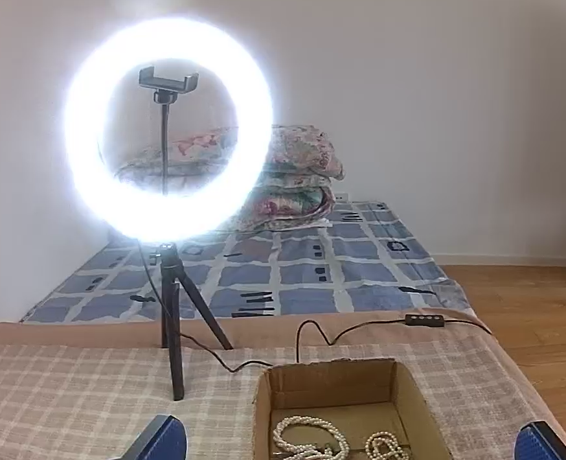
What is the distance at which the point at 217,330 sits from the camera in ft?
1.919

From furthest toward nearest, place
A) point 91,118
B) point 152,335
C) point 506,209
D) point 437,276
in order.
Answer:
point 506,209 > point 437,276 > point 152,335 > point 91,118

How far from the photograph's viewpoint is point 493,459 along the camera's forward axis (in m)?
0.332

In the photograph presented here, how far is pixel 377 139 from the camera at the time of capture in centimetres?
166.9

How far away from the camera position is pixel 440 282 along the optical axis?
2.746ft

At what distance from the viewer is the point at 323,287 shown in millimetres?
849

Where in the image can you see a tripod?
(169, 131)

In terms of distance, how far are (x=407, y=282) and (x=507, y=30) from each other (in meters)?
1.421

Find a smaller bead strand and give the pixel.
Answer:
[388,453]

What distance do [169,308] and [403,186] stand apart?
1413 mm

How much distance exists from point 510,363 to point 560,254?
1637 millimetres

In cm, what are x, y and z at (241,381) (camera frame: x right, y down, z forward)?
(-6.0, 20.4, 51.6)

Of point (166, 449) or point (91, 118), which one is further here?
point (91, 118)

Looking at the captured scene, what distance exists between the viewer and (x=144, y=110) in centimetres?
159.7

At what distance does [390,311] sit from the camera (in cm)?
69.5

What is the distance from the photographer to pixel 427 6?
148.1 cm

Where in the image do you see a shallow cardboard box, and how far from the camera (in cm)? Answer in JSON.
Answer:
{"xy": [426, 435], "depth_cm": 33.7}

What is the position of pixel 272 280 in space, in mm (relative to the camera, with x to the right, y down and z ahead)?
(-23, 115, 903)

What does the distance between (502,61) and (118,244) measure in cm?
173.9
